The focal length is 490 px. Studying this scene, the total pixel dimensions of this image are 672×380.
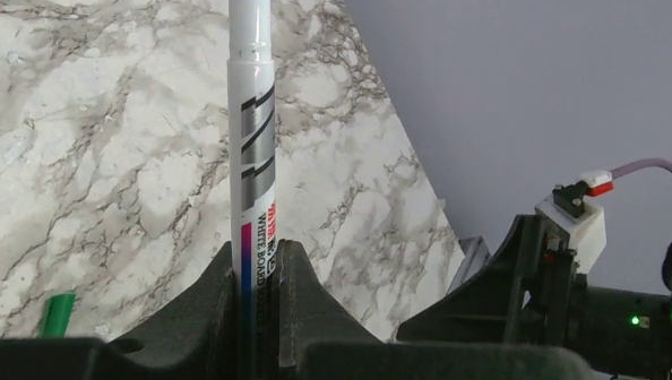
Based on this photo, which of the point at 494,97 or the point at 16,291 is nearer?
the point at 16,291

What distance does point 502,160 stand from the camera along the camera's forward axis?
710 mm

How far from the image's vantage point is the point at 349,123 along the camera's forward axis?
597 mm

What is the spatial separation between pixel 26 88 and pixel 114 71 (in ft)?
0.230

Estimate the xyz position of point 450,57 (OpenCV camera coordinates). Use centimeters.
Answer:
(14.9, -17.5, 66.5)

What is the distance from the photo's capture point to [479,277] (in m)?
0.349

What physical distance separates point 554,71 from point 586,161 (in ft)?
0.415

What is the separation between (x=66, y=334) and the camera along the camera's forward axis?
0.965ft

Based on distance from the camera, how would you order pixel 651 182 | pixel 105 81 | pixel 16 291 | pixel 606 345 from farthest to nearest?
pixel 651 182
pixel 105 81
pixel 606 345
pixel 16 291

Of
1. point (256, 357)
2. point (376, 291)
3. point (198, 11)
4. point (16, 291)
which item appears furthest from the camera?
point (376, 291)

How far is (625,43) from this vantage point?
0.576 m

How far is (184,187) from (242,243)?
0.992ft

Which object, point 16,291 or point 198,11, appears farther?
point 198,11

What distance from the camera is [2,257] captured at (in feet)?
0.900

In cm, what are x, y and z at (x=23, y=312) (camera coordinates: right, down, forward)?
(-18.9, 7.4, 27.7)

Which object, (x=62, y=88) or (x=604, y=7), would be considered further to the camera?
(x=604, y=7)

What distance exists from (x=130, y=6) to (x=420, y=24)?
396 millimetres

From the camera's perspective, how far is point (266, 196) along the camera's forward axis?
0.104 m

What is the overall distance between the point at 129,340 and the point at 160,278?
302 mm

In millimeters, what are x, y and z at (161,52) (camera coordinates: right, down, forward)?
(-148, -116, 400)

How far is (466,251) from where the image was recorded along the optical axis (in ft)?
2.528

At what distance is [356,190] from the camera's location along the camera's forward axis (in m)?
0.577

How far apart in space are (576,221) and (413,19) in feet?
1.246
